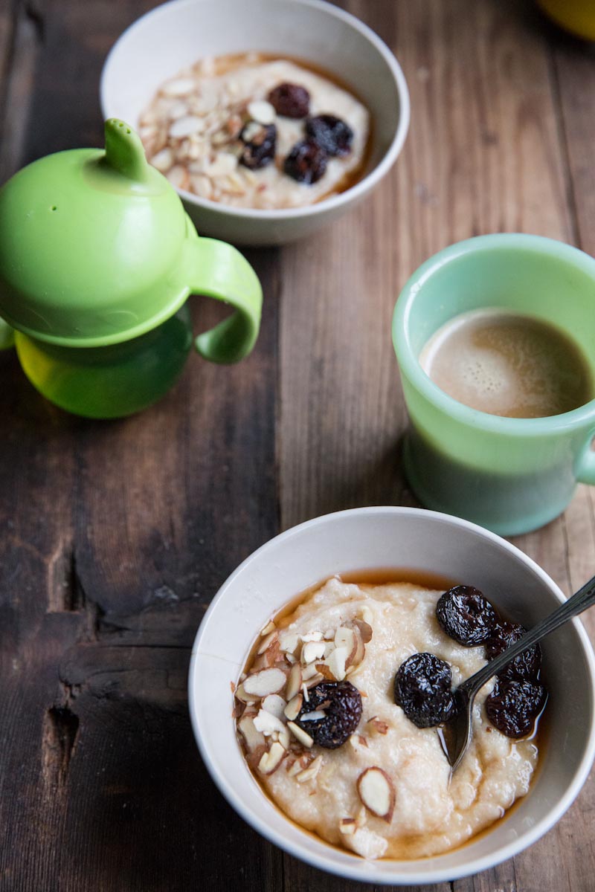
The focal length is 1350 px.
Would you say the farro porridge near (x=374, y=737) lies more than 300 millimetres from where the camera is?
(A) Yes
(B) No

A

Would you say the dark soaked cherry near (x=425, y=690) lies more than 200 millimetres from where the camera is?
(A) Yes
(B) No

A

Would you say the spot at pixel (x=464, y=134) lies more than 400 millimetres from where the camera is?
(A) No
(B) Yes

B

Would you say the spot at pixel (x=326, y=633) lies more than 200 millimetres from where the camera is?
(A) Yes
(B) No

A

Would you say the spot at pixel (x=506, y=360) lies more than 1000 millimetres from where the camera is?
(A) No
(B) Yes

A

